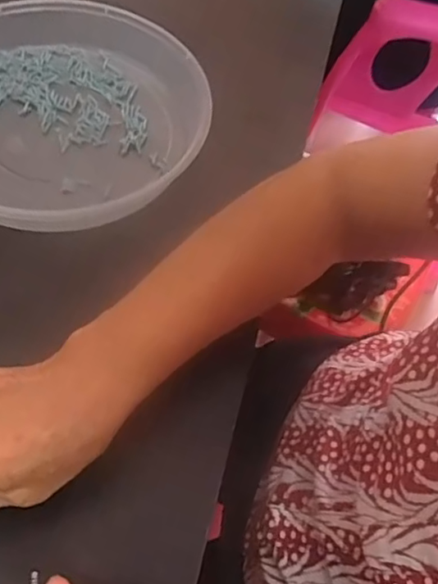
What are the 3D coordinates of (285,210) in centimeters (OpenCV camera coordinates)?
(3.8, -4.7, 34.6)

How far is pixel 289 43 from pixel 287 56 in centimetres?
2.1

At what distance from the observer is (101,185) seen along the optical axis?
43.2 centimetres

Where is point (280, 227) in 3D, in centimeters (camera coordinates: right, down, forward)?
(3.5, -3.8, 34.8)

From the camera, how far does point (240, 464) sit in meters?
0.587

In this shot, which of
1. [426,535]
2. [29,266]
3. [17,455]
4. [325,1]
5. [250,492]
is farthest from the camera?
[325,1]

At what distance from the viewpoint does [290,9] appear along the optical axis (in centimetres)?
73.3

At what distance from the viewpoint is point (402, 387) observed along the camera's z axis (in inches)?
12.57

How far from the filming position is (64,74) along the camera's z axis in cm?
49.3

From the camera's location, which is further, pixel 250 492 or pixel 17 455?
pixel 250 492

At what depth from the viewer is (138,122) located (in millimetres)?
472

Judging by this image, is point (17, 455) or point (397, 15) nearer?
point (17, 455)

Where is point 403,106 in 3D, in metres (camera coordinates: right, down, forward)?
(0.312, -0.318, 1.037)

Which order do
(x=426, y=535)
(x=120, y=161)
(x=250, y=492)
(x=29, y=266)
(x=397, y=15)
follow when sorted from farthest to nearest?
(x=397, y=15), (x=250, y=492), (x=120, y=161), (x=29, y=266), (x=426, y=535)

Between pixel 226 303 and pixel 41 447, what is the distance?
5.22 inches

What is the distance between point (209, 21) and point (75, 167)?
42.6 cm

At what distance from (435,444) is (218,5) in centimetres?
64.0

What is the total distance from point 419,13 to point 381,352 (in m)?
0.575

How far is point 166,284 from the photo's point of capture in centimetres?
31.9

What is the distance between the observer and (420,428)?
299 mm

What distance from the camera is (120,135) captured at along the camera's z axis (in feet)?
1.519

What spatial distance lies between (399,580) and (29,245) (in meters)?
0.303

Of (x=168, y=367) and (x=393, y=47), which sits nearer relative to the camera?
(x=168, y=367)
